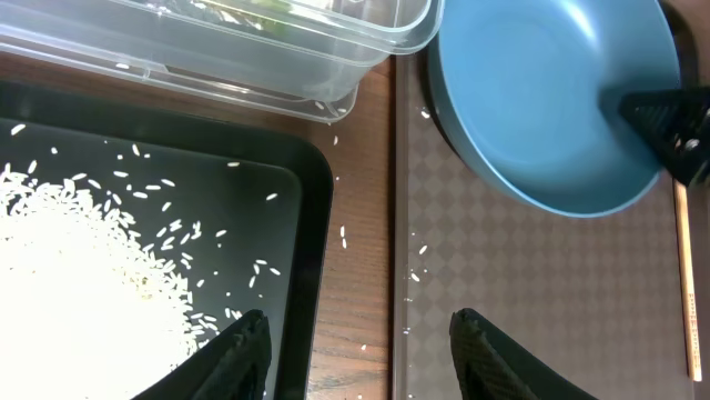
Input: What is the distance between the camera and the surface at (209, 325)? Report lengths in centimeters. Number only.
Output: 20.1
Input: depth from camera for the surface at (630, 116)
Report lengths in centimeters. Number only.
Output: 26.1
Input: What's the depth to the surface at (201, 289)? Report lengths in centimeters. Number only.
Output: 20.1
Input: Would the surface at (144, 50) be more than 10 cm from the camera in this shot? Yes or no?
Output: yes
